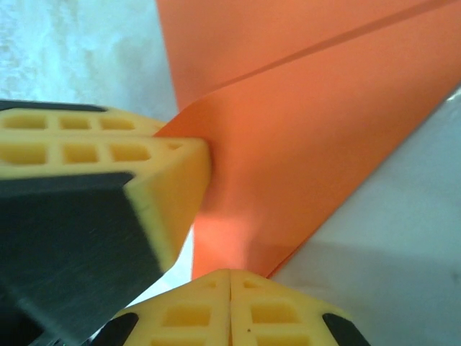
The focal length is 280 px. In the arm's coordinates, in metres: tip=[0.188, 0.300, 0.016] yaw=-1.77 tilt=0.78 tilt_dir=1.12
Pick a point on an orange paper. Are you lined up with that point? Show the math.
Orange paper: pixel (297, 132)
Where the gripper would land, going straight down: (250, 271)
Gap right in the image ≈ 0.015 m
Gap up in the image ≈ 0.050 m
Image right, in the arm's axes = (cos(yaw), sin(yaw)) = (cos(-1.77), sin(-1.77)) = (-0.198, -0.980)
Image up, in the arm's axes = (-sin(yaw), cos(yaw)) = (0.980, -0.198)
Move = gap right · image right + gap up · image up = 0.015 · (-0.198, -0.980) + 0.050 · (0.980, -0.198) = (0.046, -0.025) m
Target = tip + move = (0.188, 0.300) + (0.046, -0.025) = (0.234, 0.275) m
Distance to move = √(0.046² + (-0.025)²) = 0.052 m
Lined up (within 0.02 m)? 0.052 ≥ 0.02, so no
